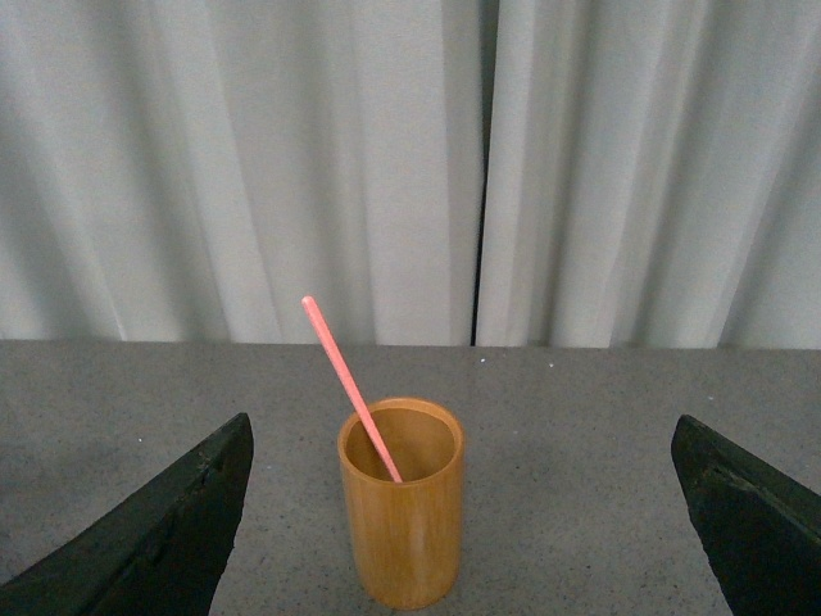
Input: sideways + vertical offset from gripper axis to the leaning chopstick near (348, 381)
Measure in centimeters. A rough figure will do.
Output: 5 cm to the left, then 13 cm down.
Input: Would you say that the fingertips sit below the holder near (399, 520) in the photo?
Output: No.
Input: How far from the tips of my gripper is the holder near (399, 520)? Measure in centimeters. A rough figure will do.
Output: 23 cm.
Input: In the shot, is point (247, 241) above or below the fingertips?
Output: Above.
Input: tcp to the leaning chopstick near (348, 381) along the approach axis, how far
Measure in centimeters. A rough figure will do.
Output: 19 cm.
